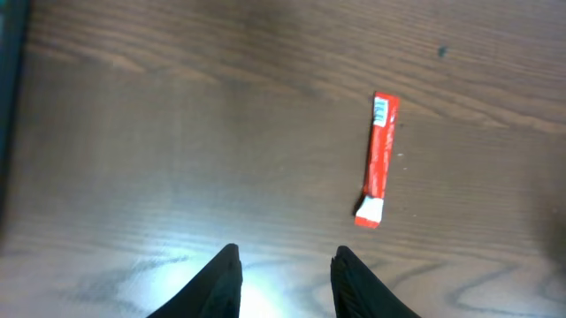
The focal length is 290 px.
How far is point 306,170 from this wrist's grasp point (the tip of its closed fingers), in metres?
0.226

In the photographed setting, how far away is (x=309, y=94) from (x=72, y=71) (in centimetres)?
23.6

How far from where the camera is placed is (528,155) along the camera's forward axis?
38.2 centimetres

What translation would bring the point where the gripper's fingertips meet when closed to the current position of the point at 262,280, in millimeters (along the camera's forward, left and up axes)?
(211, 23, -96)

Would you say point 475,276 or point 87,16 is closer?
point 87,16

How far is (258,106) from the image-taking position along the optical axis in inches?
12.17

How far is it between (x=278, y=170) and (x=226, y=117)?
78 millimetres

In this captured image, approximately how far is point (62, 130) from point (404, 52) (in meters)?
0.379

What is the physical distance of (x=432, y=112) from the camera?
35.3cm

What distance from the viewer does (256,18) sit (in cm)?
31.0

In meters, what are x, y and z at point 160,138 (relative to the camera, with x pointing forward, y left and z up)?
(0.288, 0.125, 0.021)

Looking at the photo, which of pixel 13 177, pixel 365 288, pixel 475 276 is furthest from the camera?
pixel 475 276

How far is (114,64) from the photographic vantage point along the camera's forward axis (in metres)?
0.280

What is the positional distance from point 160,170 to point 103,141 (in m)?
0.060

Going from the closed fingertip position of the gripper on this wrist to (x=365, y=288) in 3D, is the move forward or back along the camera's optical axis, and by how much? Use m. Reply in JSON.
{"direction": "back", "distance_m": 0.030}

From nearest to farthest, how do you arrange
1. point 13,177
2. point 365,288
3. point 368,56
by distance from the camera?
point 365,288
point 13,177
point 368,56

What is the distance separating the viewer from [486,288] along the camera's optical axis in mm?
365

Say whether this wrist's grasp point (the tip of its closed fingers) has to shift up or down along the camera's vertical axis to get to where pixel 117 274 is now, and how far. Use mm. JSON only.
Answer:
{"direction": "down", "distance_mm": 78}

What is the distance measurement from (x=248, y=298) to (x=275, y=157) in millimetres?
152

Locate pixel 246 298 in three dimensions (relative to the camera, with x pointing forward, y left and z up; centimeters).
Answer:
(30.2, 4.1, -14.7)

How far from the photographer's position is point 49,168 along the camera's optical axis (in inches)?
10.52

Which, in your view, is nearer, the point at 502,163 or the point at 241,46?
the point at 241,46

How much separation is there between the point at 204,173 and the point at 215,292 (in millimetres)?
236

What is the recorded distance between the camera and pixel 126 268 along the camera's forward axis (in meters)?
0.279

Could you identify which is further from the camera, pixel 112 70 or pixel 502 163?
pixel 502 163

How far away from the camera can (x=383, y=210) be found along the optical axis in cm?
33.7

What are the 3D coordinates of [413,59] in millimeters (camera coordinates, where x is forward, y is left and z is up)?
(349, -157, 122)
